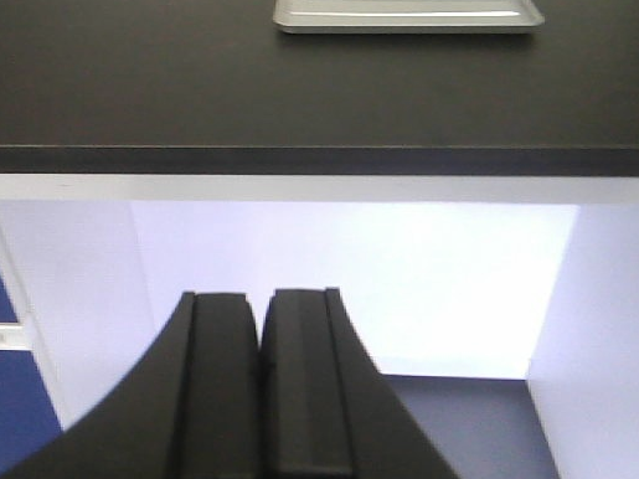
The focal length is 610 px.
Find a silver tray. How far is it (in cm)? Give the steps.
Pixel: (340, 4)
Endpoints: (277, 3), (531, 3)
Size in pixels = 531 − 277 = 254 px
Real size ≈ 24.3 cm
Depth = focal length × real size ÷ size in pixels = 610 × 24.3 ÷ 254 = 58.4 cm
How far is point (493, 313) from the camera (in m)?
1.037
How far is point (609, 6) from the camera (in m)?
0.601
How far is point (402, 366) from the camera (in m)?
1.129
